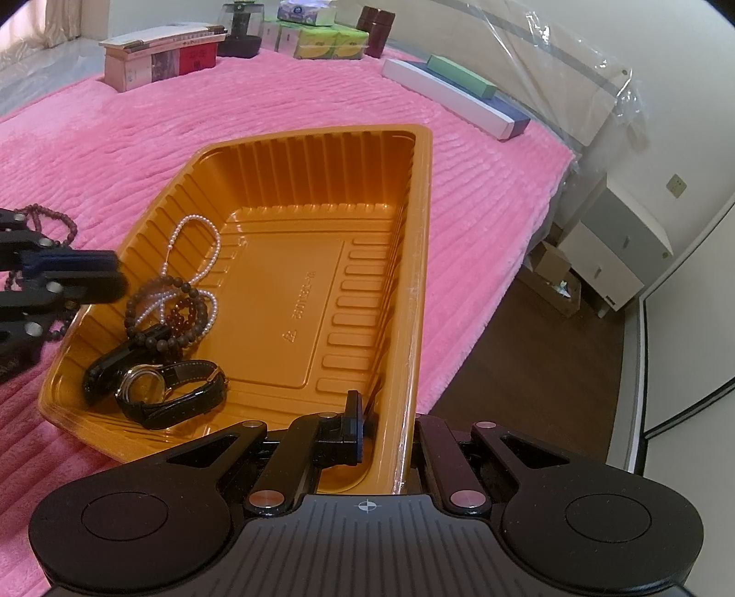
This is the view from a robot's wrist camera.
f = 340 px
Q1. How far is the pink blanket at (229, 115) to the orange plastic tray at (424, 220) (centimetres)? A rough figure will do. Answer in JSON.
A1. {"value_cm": 43}

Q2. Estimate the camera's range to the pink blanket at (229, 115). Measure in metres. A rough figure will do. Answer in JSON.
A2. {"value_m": 0.42}

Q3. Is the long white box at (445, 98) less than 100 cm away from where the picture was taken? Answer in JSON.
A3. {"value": true}

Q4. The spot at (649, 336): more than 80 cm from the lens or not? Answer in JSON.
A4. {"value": true}

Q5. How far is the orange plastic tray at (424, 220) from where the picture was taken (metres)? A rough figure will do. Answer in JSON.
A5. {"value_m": 0.16}

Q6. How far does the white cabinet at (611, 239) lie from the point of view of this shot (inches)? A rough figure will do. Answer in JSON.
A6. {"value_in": 43}

